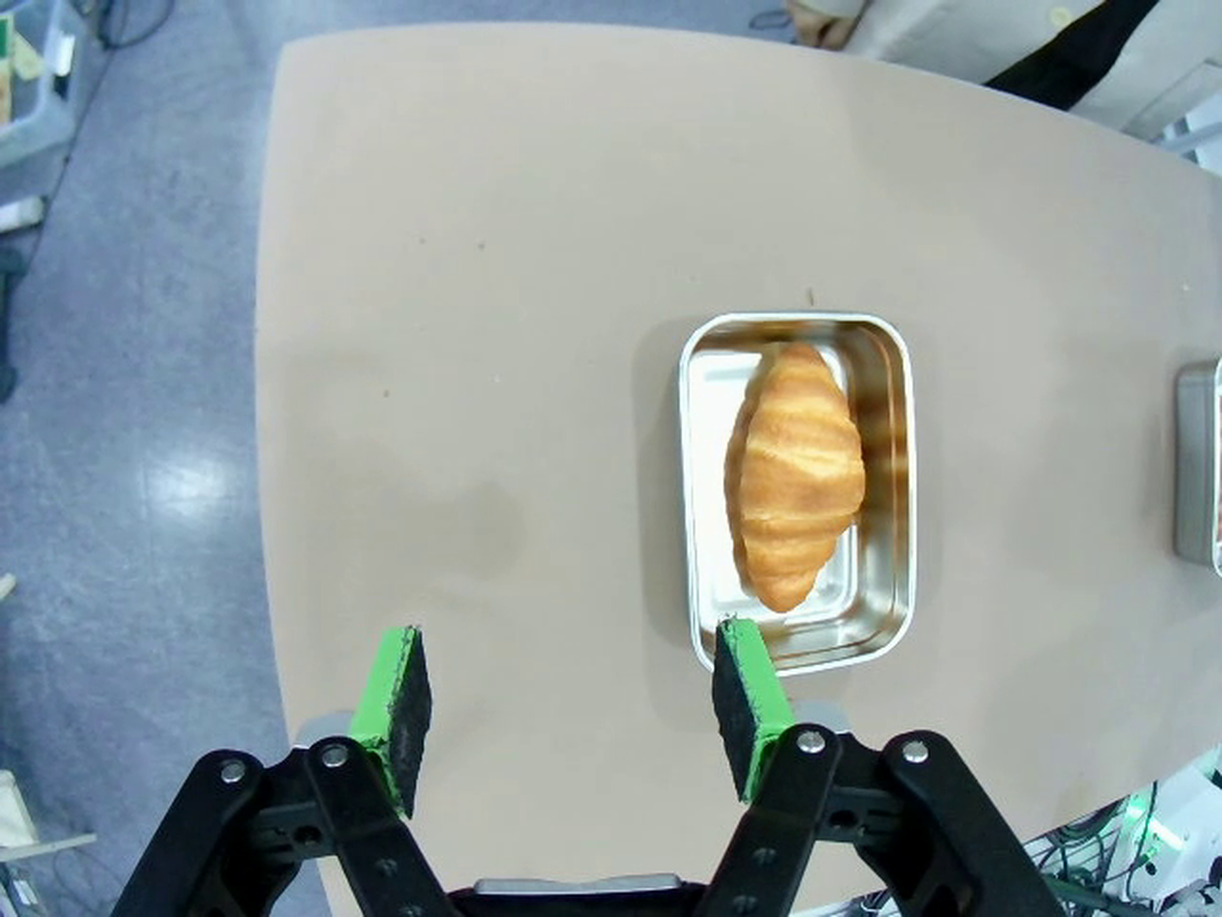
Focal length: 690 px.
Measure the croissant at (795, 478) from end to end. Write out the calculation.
Physical size ≈ 14.6 cm
Opposite edges: (795, 344), (795, 606)
Apparent size = 606 − 344 = 262 px
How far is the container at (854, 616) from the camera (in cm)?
38.1
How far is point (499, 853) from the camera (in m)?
0.39
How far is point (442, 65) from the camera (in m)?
0.35
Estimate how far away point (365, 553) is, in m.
0.36
